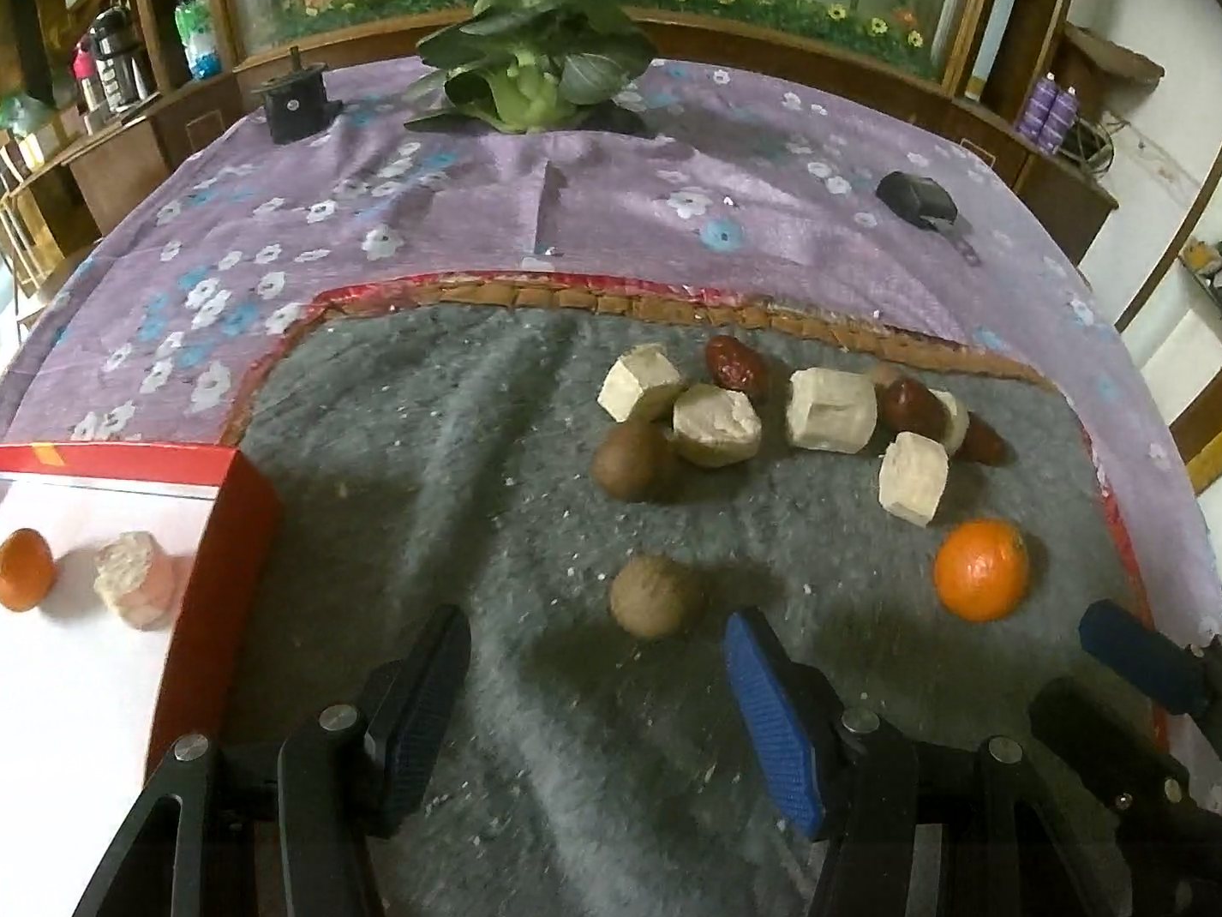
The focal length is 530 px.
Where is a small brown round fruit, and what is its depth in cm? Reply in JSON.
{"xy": [656, 595], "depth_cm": 12.6}
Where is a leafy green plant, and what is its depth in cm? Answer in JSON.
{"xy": [538, 56], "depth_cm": 25.0}
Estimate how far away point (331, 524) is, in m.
0.148
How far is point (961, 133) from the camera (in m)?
0.865
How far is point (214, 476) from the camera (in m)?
0.135
